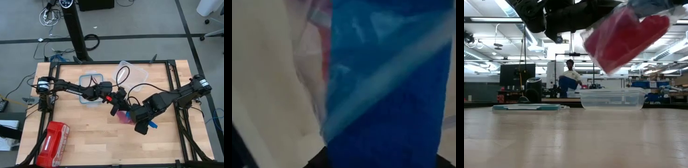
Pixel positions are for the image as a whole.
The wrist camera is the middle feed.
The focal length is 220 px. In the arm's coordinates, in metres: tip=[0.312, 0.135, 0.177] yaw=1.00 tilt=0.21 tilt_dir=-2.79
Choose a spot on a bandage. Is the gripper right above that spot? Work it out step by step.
Bandage: at (392, 119)
Going straight down, the gripper lands at: (372, 144)
Offset right in the image ≈ 0.009 m
Offset up in the image ≈ 0.025 m
Image right, in the arm's axes = (cos(yaw), sin(yaw)) = (cos(1.00), sin(1.00)) = (0.540, 0.841)
Image up, in the arm's axes = (-sin(yaw), cos(yaw)) = (-0.841, 0.540)
Move = offset right × image right + offset up × image up = 0.009 × (0.540, 0.841) + 0.025 × (-0.841, 0.540) = (-0.016, 0.021) m
Target = tip + move = (0.312, 0.135) + (-0.016, 0.021) = (0.296, 0.156) m
Distance to move = √((-0.016)² + 0.021²) = 0.026 m
Lined up (within 0.02 m)? 0.026 ≥ 0.02, so no
